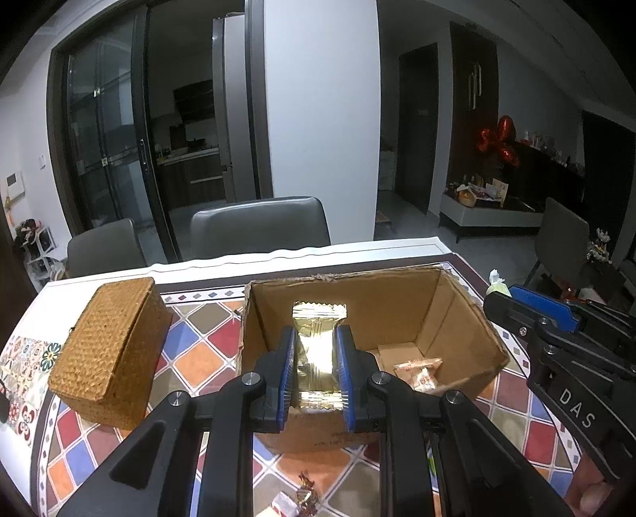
From the lens, point (155, 308) is about 354 mm away.
From where the picture was taken, point (203, 132) is about 2796 mm away.
From the camera's viewpoint, the farther of point (375, 466) and point (226, 249) is point (226, 249).
Point (165, 115) appears at a camera distance of 2469 mm.
Looking through the camera, point (165, 127) is about 2611 mm away.
Relative to the camera, point (242, 331) sits at a depth of 197 mm.
